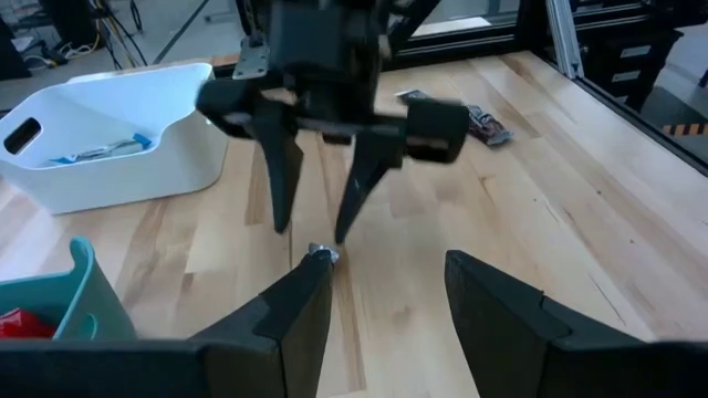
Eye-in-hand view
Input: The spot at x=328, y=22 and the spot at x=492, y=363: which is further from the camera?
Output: the spot at x=328, y=22
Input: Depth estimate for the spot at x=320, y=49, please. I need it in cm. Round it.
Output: 19 centimetres
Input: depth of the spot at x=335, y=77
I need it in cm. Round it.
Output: 20 centimetres
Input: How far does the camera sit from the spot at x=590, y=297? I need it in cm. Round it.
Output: 24 centimetres
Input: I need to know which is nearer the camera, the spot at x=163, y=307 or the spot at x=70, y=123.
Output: the spot at x=163, y=307
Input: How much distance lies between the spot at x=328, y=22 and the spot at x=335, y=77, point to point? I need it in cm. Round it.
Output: 3 centimetres
